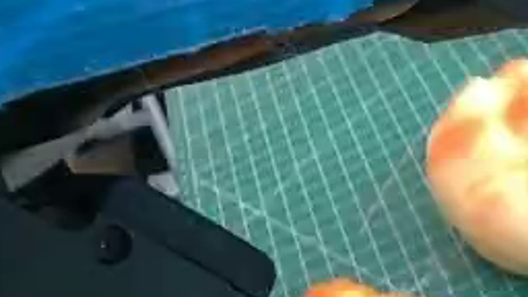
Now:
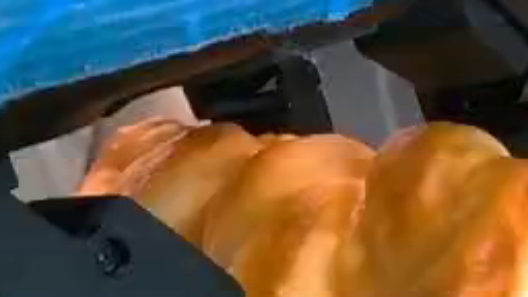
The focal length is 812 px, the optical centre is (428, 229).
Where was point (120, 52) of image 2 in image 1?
on the gripper
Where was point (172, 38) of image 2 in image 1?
on the gripper
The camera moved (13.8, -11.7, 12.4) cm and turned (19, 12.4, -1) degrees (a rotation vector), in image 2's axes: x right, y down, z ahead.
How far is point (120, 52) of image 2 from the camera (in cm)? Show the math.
In image 1: it moves with the camera, so can't triangulate
Depth ≈ 6.2 cm
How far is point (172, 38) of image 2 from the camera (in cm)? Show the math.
In image 1: it moves with the camera, so can't triangulate
Depth ≈ 6.5 cm
